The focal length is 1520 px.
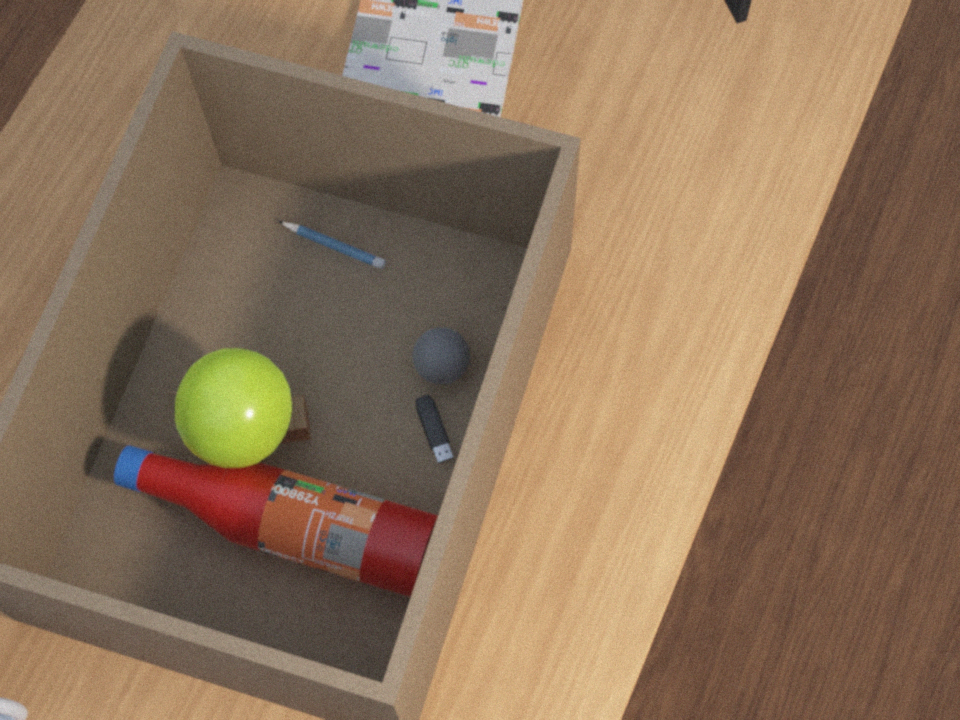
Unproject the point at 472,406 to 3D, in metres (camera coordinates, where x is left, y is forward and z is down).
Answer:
(0.006, 1.143, 0.035)

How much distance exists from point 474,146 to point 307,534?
0.295 meters

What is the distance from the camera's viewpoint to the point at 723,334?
3.821ft

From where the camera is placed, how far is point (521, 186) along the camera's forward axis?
3.619ft

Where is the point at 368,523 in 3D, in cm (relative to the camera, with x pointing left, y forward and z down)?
(7.7, 104.8, 11.2)

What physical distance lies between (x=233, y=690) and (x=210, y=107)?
1.404 ft

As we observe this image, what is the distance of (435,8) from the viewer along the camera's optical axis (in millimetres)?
1270

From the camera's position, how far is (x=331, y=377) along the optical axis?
115.4 cm

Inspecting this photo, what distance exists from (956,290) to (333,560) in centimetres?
137.5

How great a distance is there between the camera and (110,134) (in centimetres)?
124.1

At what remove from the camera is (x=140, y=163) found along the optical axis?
105.8 cm

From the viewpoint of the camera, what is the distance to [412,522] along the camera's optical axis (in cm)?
105.1

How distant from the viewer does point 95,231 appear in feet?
3.334

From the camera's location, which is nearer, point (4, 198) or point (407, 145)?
point (407, 145)

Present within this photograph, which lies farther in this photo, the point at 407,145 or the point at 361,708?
the point at 407,145

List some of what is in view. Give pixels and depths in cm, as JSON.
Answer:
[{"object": "USB stick", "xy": [433, 428], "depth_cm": 112.9}, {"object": "bottle", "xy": [292, 516], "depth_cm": 105.1}]

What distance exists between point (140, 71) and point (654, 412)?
0.512m

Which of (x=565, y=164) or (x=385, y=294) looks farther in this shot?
(x=385, y=294)
